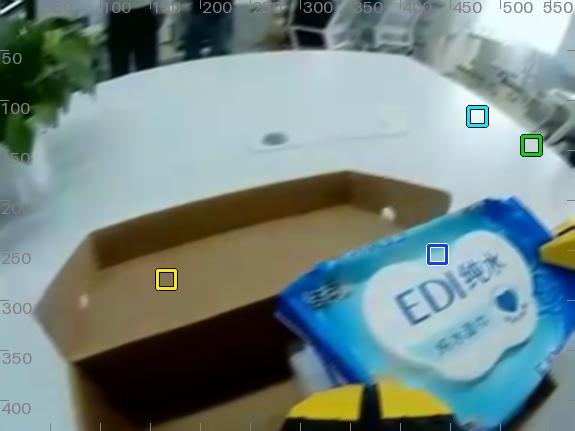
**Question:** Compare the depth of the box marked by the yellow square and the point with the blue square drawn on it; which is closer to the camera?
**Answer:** The point with the blue square drawn on it

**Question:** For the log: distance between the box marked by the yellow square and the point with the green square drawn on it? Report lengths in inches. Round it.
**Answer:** 32 inches

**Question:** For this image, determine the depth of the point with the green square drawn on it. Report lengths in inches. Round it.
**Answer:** 23 inches

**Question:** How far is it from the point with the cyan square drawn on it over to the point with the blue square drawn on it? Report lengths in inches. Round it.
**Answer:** 28 inches

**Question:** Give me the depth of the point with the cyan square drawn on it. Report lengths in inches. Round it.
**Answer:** 26 inches

